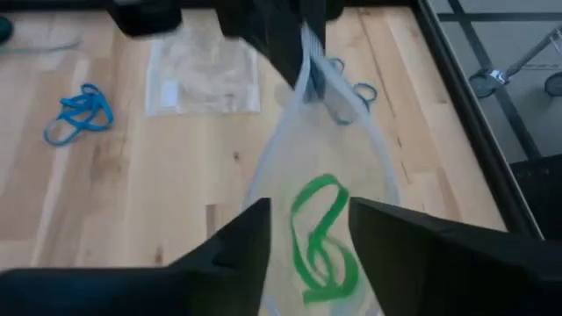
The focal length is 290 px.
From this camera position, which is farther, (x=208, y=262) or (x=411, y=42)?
(x=411, y=42)

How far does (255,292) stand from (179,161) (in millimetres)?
299

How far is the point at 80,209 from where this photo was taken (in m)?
0.32

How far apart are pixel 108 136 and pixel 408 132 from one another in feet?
1.29

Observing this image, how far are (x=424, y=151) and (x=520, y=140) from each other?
125.5 cm

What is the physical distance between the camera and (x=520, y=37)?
1580mm

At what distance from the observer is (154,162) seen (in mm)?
345

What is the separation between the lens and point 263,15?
0.12 metres

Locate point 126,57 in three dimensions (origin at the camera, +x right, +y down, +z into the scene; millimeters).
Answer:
(-225, -148, 408)

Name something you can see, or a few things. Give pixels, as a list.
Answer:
- light green rubber band (320, 239)
- teal band (360, 92)

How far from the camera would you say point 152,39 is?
42.5 centimetres

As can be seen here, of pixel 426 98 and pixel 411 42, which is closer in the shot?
pixel 426 98

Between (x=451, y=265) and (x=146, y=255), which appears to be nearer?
(x=451, y=265)

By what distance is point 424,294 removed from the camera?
6.1cm

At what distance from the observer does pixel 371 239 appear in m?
0.09

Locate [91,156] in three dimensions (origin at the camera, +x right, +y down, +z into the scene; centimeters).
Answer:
(-23.1, -0.4, 34.2)

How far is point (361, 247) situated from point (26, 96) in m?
0.47

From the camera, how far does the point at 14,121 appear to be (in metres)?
0.35
